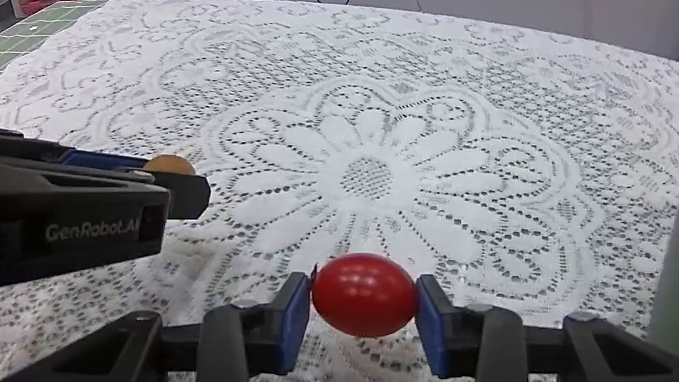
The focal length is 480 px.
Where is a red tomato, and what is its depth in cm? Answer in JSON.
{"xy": [361, 293], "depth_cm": 13.0}
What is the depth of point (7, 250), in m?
0.07
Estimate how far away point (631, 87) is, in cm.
37.6
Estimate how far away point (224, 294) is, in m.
0.20
